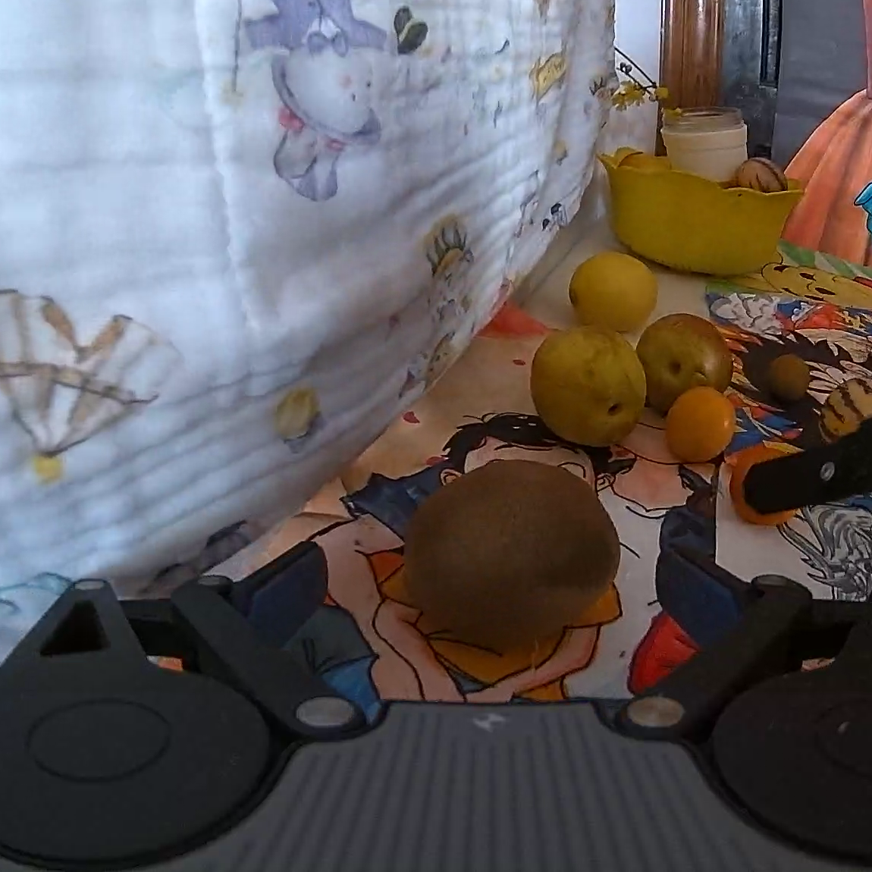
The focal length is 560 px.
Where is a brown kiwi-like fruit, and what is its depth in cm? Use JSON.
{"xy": [513, 548], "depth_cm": 14.9}
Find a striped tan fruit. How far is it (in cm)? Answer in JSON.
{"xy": [854, 401], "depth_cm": 22.6}
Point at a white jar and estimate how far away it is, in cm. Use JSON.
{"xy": [707, 141], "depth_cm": 43.5}
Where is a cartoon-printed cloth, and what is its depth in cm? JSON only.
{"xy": [222, 161], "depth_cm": 8.8}
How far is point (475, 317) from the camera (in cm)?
24.0
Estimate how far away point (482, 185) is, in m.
0.200
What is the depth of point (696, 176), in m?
0.457
